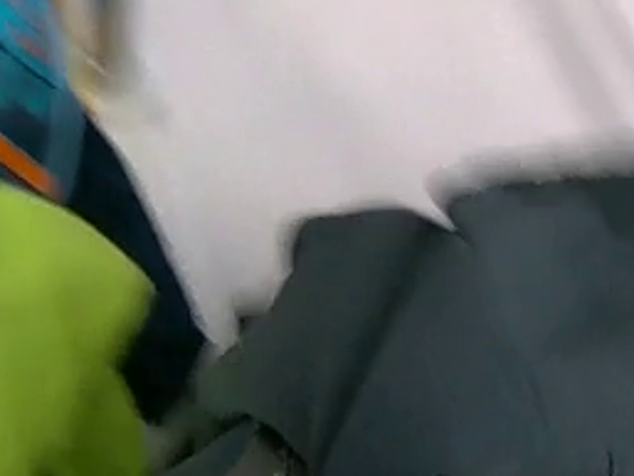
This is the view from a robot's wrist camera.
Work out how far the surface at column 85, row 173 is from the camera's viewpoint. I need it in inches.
approx. 17.6 in
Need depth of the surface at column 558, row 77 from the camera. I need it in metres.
approx. 0.605 m
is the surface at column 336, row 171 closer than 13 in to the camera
no
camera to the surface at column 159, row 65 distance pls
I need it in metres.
approx. 0.570 m
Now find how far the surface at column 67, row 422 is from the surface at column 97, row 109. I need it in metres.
approx. 0.191 m
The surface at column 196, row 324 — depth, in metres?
approx. 0.451 m
